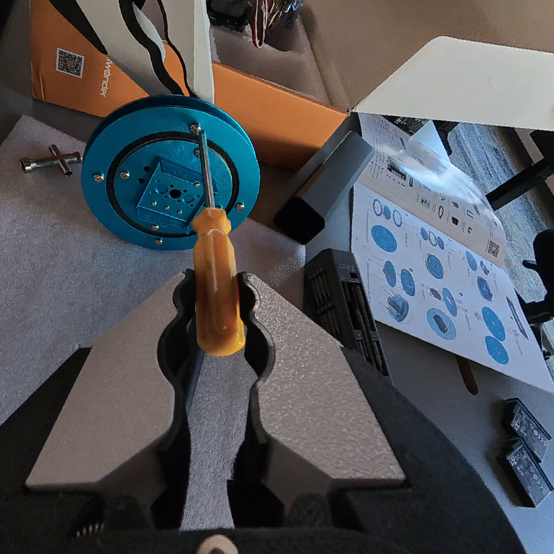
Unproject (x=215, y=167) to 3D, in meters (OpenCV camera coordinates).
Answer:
(-0.043, -0.070, 0.242)

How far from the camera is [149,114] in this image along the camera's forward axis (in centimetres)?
20.6

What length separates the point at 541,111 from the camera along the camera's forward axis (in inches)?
18.55

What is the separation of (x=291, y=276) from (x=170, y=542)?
31.6 centimetres

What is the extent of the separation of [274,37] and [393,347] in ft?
1.290

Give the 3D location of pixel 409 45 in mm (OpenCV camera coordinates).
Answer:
(156, -284, 511)

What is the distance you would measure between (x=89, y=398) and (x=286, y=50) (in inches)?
19.14

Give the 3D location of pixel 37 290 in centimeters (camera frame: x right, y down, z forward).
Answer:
(-16.2, 1.0, 22.3)

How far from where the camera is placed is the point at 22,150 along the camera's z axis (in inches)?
10.54

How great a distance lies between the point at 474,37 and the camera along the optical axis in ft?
1.889

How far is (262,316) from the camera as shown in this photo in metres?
0.107

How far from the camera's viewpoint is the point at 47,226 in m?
0.248

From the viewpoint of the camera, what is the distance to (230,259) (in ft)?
0.489

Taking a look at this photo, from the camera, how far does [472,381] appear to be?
439mm

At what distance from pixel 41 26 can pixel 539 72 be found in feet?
1.471

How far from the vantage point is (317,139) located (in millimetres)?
416

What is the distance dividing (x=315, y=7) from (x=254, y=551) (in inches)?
22.62
